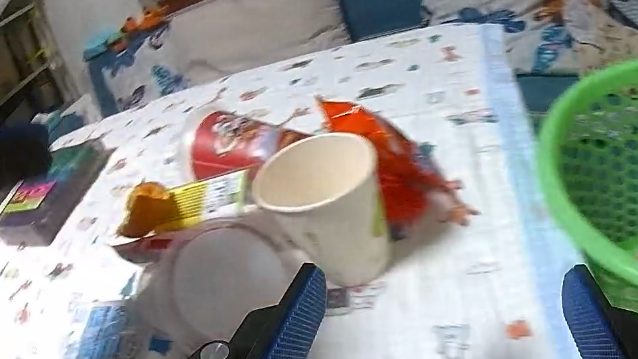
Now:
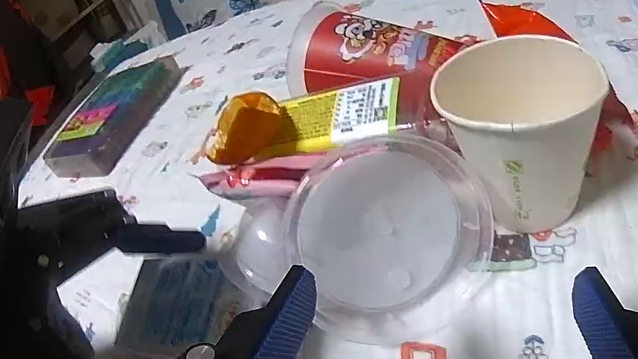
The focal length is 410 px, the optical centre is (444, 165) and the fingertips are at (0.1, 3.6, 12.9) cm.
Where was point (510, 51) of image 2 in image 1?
[313, 149]
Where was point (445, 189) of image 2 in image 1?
[275, 255]
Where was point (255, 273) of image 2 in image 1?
[149, 315]
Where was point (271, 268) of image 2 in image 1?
[158, 313]
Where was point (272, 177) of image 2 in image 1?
[161, 247]
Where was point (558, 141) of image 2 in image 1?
[333, 217]
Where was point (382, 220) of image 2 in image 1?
[231, 279]
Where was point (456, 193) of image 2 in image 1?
[284, 258]
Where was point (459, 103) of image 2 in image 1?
[272, 192]
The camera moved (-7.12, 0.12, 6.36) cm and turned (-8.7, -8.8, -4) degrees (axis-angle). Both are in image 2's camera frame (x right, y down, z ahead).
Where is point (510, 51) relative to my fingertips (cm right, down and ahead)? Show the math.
In image 1: (313, 149)
Lens distortion: small
With the camera's turn undone = (313, 149) rotated by (8.7, 8.8, 4) degrees = (381, 81)
Shift in x = 381 − 510 = -129 px
Pixels from centre = 381 − 444 = -63 px
Depth = (focal length × move right − pixels from centre × move ahead) ÷ shift = (410 × (-7.12) − (-63) × 6.36) ÷ (-129) = (-2919.2 − (-400.68)) ÷ (-129) = -2518.52 ÷ (-129) = 19.5 cm
Right of the camera ≈ 3.3 cm
Down from the camera ≈ -5.6 cm
Offset = (right, down, depth) − fingertips = (3.3, -5.6, 19.5) − (0.1, 3.6, 12.9) = (3.2, -9.2, 6.6) cm
If I closed now, would that point be between the fingertips? no
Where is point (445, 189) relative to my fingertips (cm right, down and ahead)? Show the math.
In image 1: (275, 255)
Lens distortion: too large to triangulate
Depth by eye ≈ 19.0 cm
Right of the camera = (x − centre x) × depth ÷ focal length = (445 − 444) × 19.0 ÷ 410 = 0.0 cm
Down from the camera = (y − centre y) × depth ÷ focal length = (189 − 165) × 19.0 ÷ 410 = 1.1 cm
Offset = (right, down, depth) − fingertips = (0.0, 1.1, 19.0) − (0.1, 3.6, 12.9) = (-0.1, -2.5, 6.1) cm
If I closed now, would that point be between the fingertips? no
